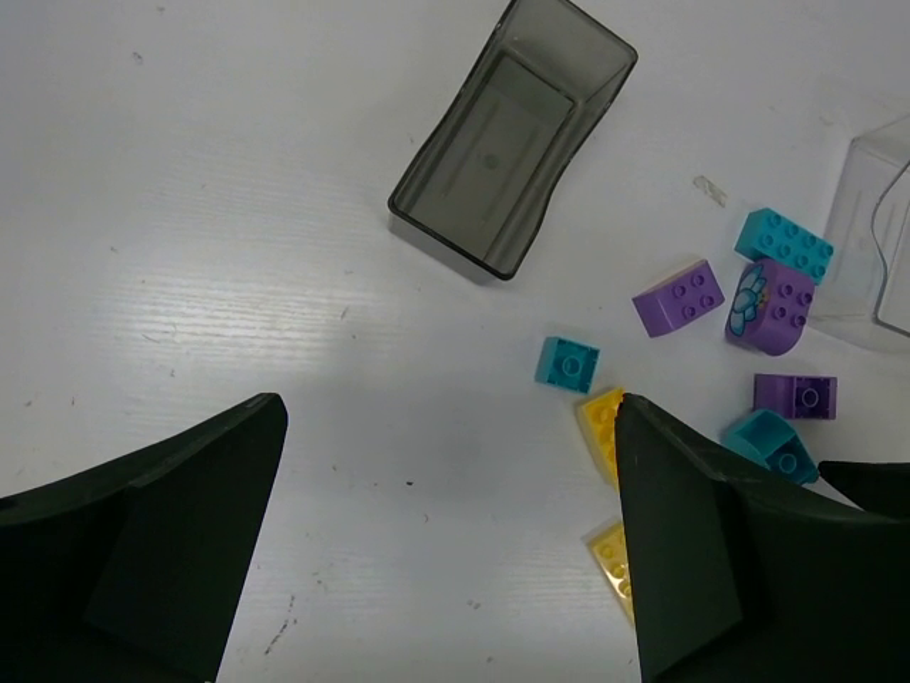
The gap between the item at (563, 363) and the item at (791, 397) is 0.132 m.
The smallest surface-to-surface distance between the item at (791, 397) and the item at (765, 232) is 0.065 m.
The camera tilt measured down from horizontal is 79 deg.
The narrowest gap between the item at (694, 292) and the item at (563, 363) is 0.046 m.
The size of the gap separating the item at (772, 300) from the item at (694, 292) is 0.018 m.
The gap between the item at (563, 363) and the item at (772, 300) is 0.106 m.
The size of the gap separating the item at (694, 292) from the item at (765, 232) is 0.033 m.
